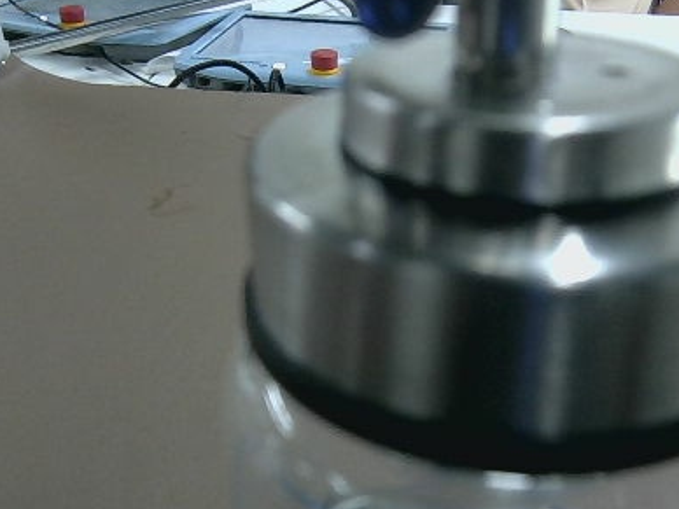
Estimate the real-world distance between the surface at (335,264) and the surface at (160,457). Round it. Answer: 9cm
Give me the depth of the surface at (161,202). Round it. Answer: 45cm
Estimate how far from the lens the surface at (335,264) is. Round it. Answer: 31cm
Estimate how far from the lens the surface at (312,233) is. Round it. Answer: 32cm
